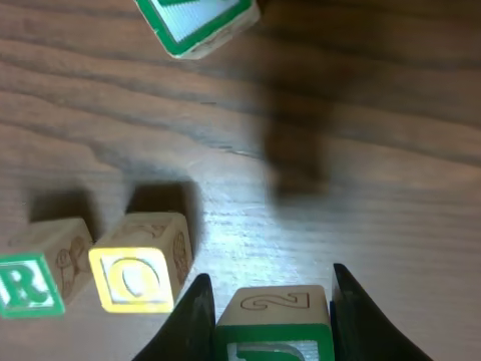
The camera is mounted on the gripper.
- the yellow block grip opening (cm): 3
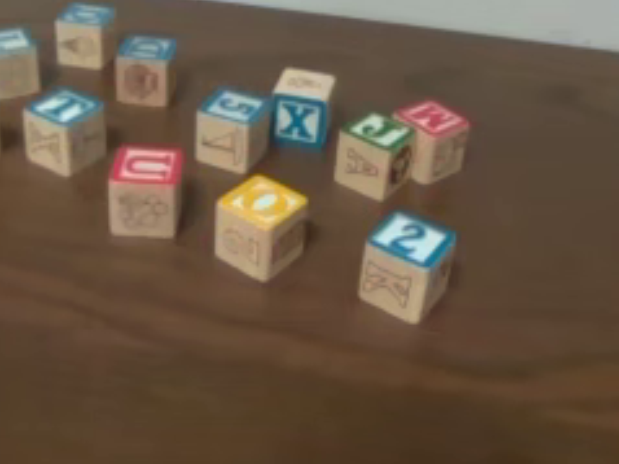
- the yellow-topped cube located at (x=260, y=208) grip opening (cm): 4
